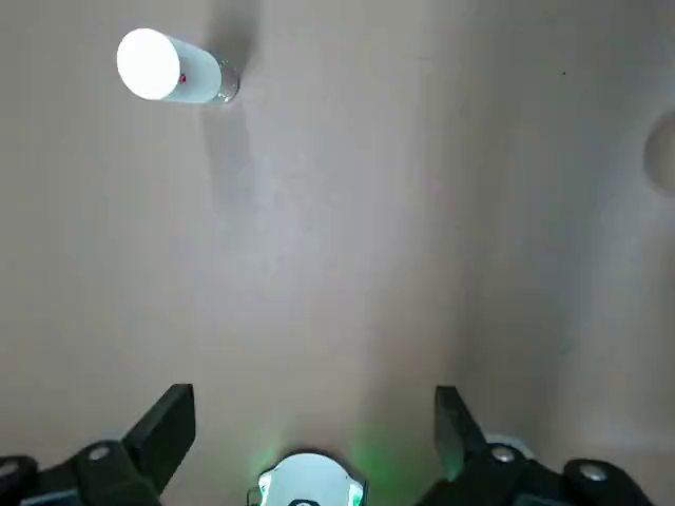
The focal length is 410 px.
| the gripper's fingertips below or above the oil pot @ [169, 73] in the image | below |
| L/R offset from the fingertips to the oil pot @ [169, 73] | 15.0 centimeters to the left |
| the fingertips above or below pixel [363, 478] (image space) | above |
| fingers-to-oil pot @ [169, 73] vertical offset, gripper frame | 19.1 centimeters up |
